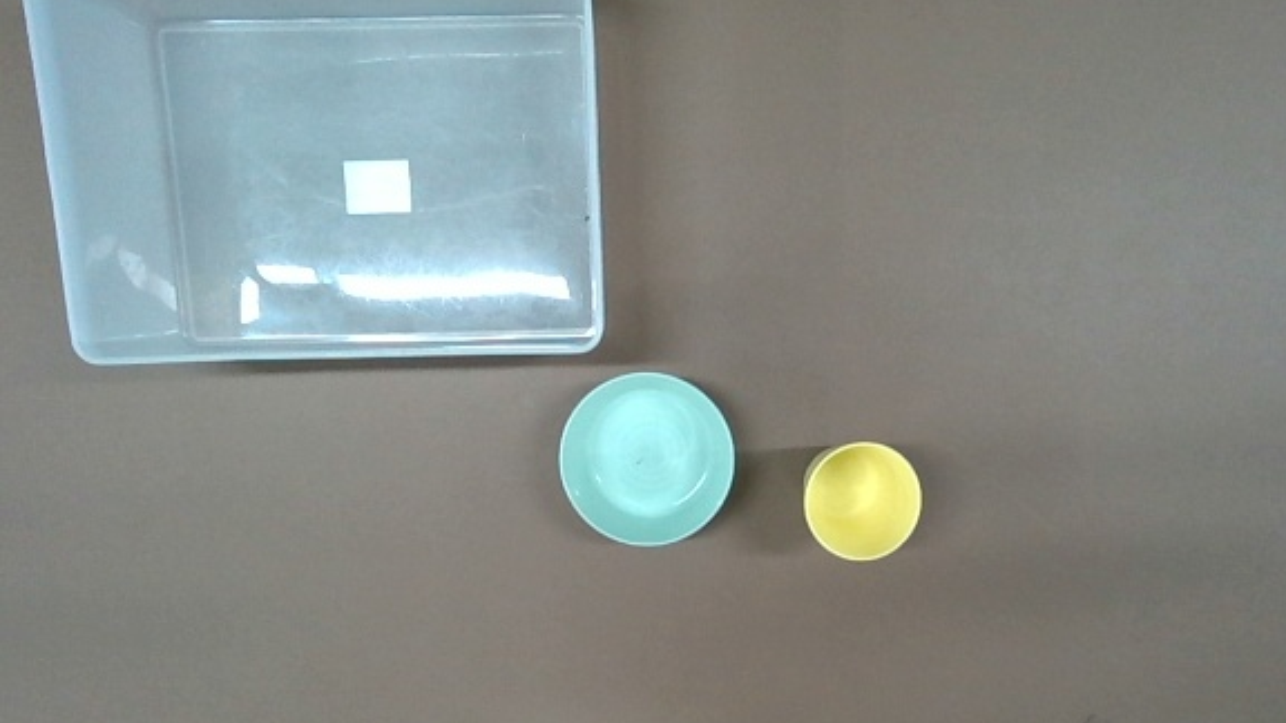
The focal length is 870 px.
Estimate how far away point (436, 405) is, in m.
0.626
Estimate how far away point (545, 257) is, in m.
0.611
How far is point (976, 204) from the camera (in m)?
0.614
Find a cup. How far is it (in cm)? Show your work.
Pixel: (860, 500)
Endpoints: (802, 502), (923, 502)
Apparent span = 923 - 802 = 121 px
Actual span: about 8.3 cm
Distance from the camera = focal length * actual span / apparent span = 870 * 8.3 / 121 = 59.7 cm
